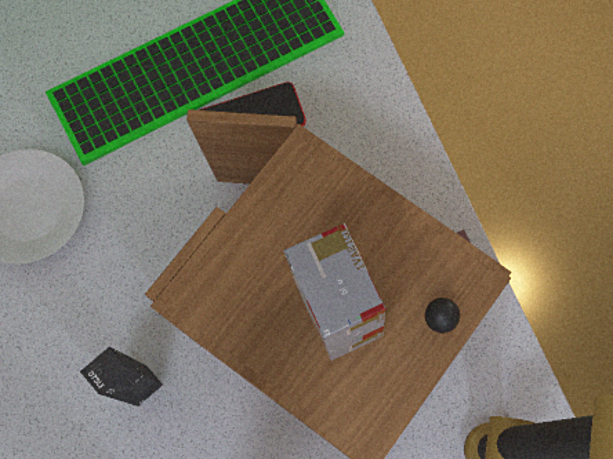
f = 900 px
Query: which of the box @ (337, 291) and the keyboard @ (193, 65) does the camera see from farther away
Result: keyboard
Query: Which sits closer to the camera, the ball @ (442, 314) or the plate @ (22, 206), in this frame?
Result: ball
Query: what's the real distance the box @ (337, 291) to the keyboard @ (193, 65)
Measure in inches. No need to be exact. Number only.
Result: 25
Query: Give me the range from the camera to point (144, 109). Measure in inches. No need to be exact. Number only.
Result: 53
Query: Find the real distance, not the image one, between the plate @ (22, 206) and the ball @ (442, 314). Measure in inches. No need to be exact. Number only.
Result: 26
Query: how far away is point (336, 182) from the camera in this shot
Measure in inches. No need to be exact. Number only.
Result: 42
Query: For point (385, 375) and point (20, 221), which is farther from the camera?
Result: point (20, 221)
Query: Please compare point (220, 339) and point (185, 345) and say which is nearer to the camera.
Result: point (220, 339)
